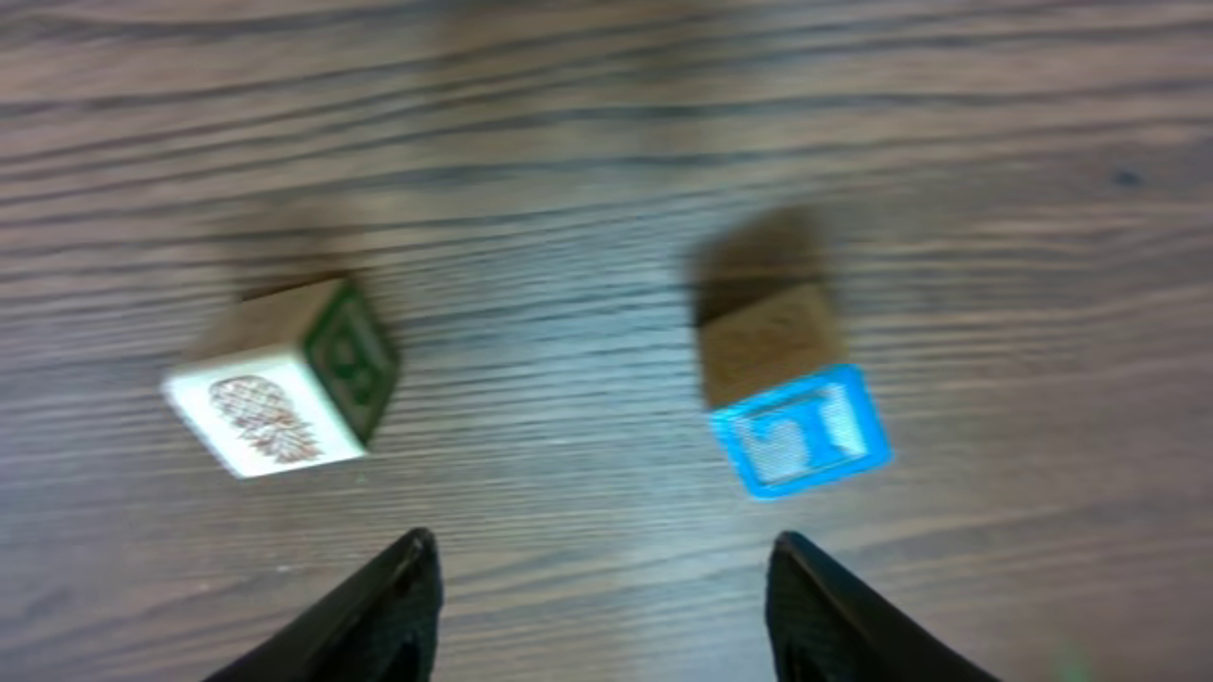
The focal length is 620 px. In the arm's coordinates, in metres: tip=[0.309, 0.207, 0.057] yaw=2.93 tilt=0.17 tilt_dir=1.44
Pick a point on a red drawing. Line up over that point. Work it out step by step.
Red drawing: pixel (251, 400)
Spot straight below the gripper: (598, 334)
Gap right in the image ≈ -0.068 m
Gap up in the image ≈ 0.004 m
Image right, in the arm's axes = (cos(yaw), sin(yaw)) = (cos(2.93), sin(2.93)) = (-0.978, 0.210)
Image up, in the arm's axes = (-sin(yaw), cos(yaw)) = (-0.210, -0.978)
Move = gap right × image right + gap up × image up = -0.068 × (-0.978, 0.210) + 0.004 × (-0.210, -0.978) = (0.066, -0.018) m
Target = tip + move = (0.309, 0.207) + (0.066, -0.018) = (0.375, 0.189) m
Length of the move = √(0.066² + (-0.018)²) = 0.068 m
Lined up before moving (within 0.02 m)? 0.068 ≥ 0.02, so no
